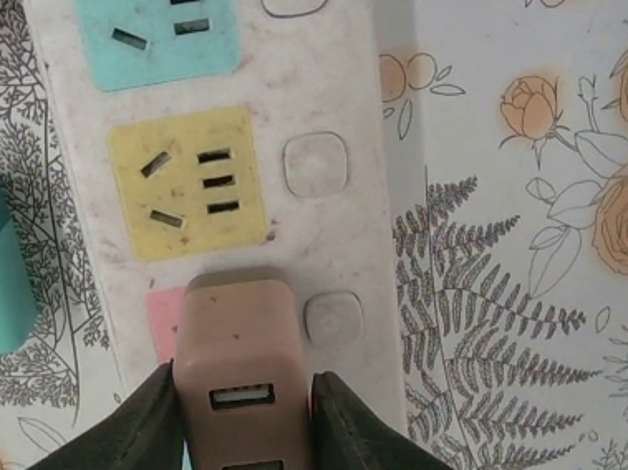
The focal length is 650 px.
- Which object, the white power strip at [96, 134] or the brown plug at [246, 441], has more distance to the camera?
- The white power strip
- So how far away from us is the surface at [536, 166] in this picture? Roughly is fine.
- 0.21 m
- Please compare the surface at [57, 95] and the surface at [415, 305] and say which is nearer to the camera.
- The surface at [57, 95]
